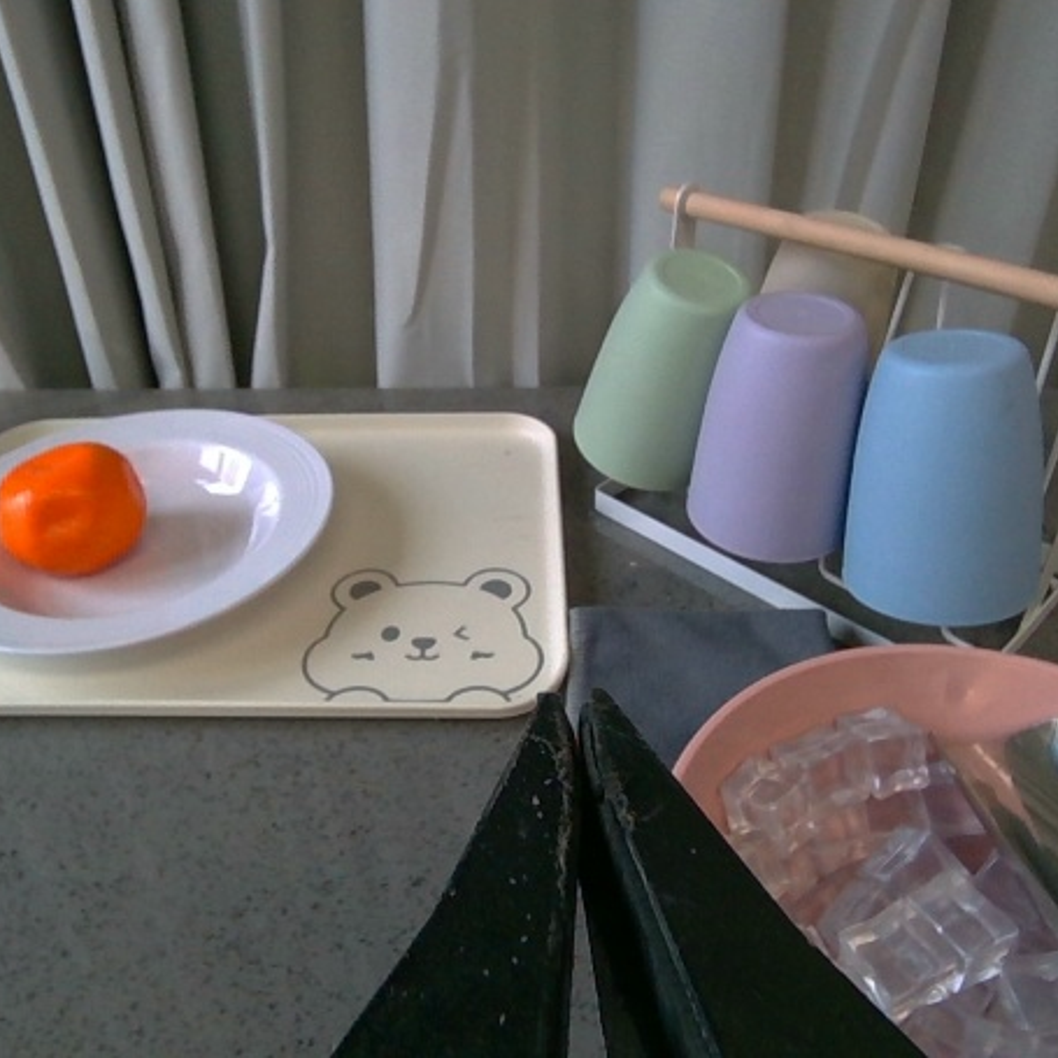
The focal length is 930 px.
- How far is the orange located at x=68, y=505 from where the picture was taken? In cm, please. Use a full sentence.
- In camera coordinates, the orange located at x=68, y=505 has a depth of 46.9 cm.
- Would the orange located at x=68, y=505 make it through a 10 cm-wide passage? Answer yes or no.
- Yes.
